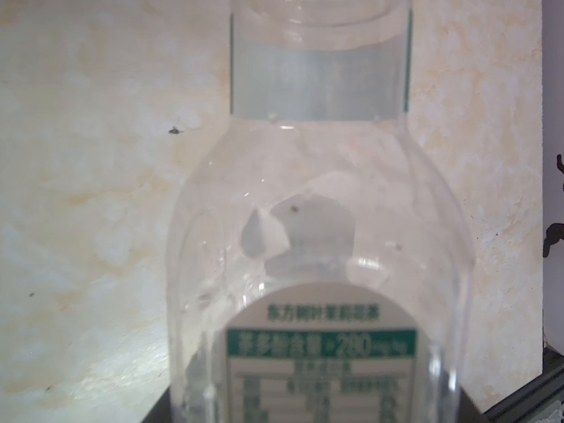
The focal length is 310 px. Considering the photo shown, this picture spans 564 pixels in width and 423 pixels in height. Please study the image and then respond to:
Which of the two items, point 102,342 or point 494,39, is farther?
point 494,39

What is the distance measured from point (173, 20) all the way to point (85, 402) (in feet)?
0.983

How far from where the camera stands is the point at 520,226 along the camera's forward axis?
0.469 meters

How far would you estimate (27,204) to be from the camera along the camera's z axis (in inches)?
9.58

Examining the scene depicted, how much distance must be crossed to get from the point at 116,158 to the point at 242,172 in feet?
0.340

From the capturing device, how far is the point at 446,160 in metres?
0.392

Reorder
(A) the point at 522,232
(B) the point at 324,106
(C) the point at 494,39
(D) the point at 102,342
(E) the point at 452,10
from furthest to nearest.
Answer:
(A) the point at 522,232 > (C) the point at 494,39 > (E) the point at 452,10 > (B) the point at 324,106 > (D) the point at 102,342

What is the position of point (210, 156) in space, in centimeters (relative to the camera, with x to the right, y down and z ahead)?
(-6.4, -4.9, 28.5)

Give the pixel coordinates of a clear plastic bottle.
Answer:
(317, 245)

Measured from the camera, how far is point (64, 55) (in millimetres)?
236

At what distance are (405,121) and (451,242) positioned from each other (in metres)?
0.172

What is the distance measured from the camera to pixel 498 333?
18.76 inches

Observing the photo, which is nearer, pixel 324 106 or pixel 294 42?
pixel 294 42

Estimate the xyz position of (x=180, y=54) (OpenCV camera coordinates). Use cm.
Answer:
(-8.7, -12.8, 26.2)

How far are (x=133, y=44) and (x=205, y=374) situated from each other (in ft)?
0.843

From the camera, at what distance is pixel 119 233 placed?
26.8cm

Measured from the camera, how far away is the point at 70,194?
25.2cm

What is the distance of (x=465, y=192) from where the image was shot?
41.3cm
